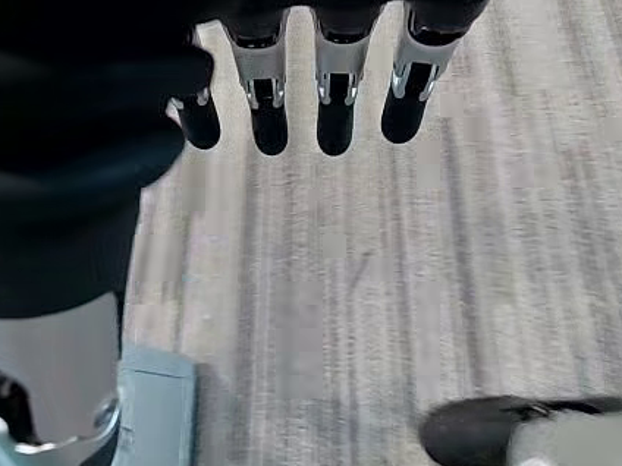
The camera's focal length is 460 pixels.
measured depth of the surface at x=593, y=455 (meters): 0.230
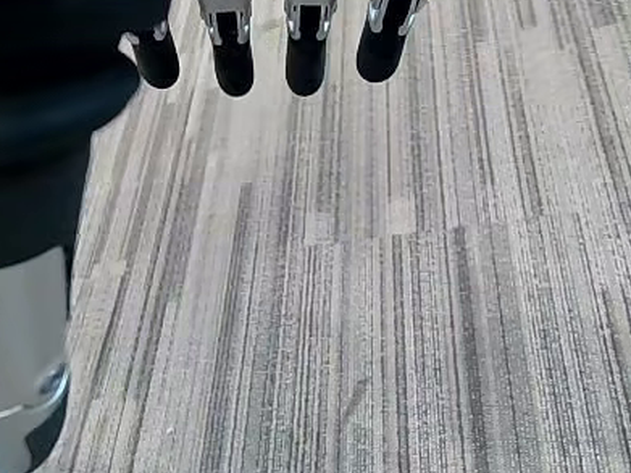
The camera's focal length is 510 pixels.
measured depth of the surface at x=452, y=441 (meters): 0.499
